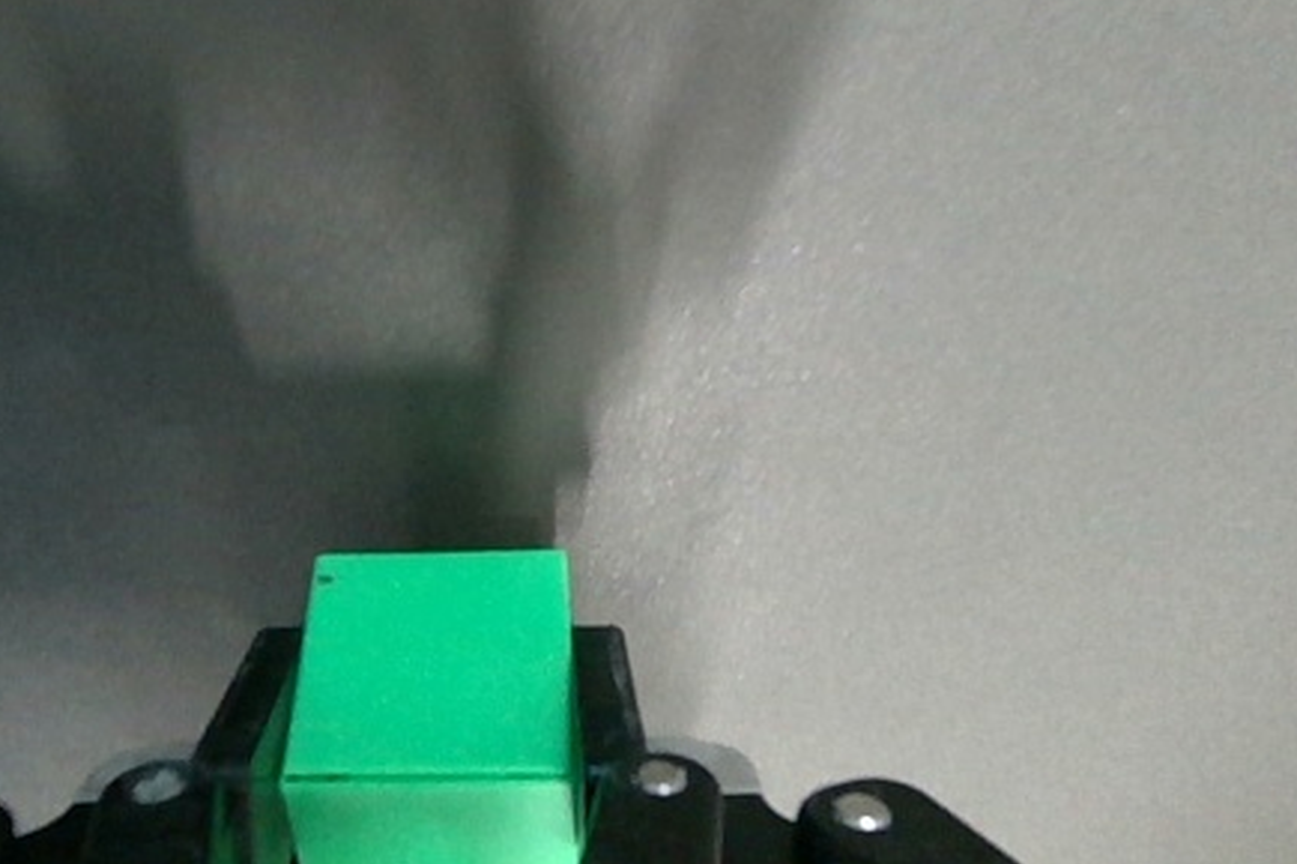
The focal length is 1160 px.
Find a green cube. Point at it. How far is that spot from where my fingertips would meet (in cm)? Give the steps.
Where the fingertips would meet: pixel (441, 743), depth ≈ 16.4 cm
Green cube: pixel (434, 724), depth ≈ 12.5 cm
Forward = object depth - fingertip depth = 12.5 - 16.4 = -3.9 cm
Right of the fingertips ≈ 0.2 cm
Down from the fingertips ≈ -1.7 cm
Straight-line distance = √(forward² + right² + down²) = √((-3.9)² + 0.2² + (-1.7)²) = 4.3 cm
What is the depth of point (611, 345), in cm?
15.7
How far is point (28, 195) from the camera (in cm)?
14.5
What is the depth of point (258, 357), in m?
0.158
